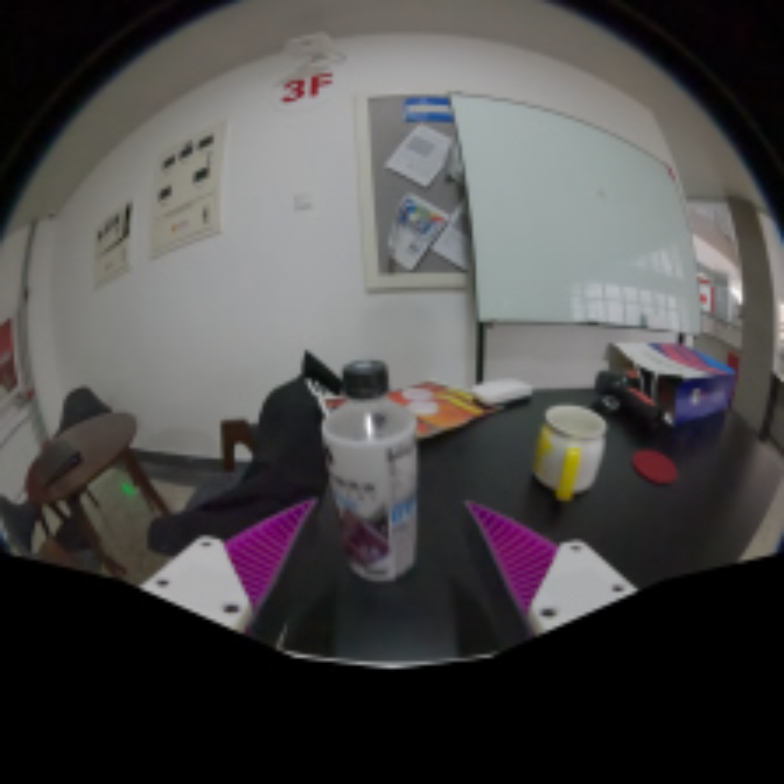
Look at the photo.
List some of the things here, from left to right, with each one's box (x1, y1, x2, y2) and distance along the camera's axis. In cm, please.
1. black jacket: [147, 354, 340, 556], 56.9 cm
2. plastic bottle: [322, 360, 416, 581], 18.2 cm
3. gray bulletin board: [357, 94, 472, 290], 110.0 cm
4. white plastic case: [469, 378, 532, 406], 57.2 cm
5. white mug: [532, 406, 606, 500], 27.6 cm
6. black cylindrical object: [595, 371, 662, 424], 53.1 cm

